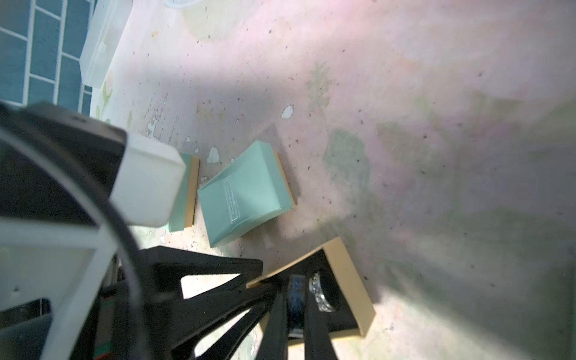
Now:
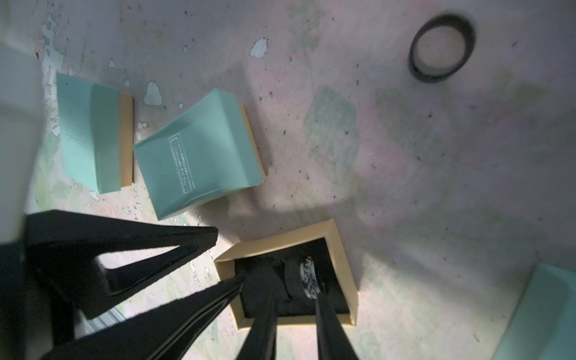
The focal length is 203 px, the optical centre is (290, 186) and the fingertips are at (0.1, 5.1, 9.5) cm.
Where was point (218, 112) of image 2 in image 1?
[258, 155]
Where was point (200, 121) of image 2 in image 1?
[246, 164]
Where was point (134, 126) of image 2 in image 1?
[198, 179]
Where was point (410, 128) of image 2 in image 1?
[410, 149]
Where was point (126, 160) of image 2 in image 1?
[190, 205]
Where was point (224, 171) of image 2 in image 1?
[261, 199]
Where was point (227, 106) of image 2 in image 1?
[265, 151]
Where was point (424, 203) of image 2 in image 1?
[438, 212]
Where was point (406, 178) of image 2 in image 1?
[416, 191]
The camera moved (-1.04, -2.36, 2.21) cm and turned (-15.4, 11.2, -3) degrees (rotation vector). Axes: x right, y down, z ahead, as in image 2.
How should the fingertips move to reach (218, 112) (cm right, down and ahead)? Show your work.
Same point in image 1: (258, 155)
Lens distortion: small
With the camera's turn undone = (258, 155) rotated by (15.4, -11.2, 3) degrees = (214, 89)
Disparity in y = 89 - 112 = -23 px
Pixels from centre = 89 - 186 = -97 px
Depth = (focal length * move down - pixels from centre * move ahead) / disparity = (203 * (-2.36) - (-97) * 2.21) / (-23) = (-479.08 - (-214.37)) / (-23) = -264.71 / (-23) = 11.5 cm
Right of the camera: about -4.1 cm
Down from the camera: about -3.9 cm
Offset = (right, down, depth) - fingertips = (-4.1, -3.9, 11.5) - (0.1, 5.1, 9.5) = (-4.2, -9.0, 2.0) cm
Between the fingers? no
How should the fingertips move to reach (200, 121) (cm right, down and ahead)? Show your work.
Same point in image 1: (246, 164)
Lens distortion: small, but non-square pixels can throw off triangulation
Estimated depth: about 11.3 cm
Right of the camera: about -5.0 cm
Down from the camera: about -3.4 cm
Offset = (right, down, depth) - fingertips = (-5.0, -3.4, 11.3) - (0.1, 5.1, 9.5) = (-5.1, -8.5, 1.8) cm
Between the fingers? no
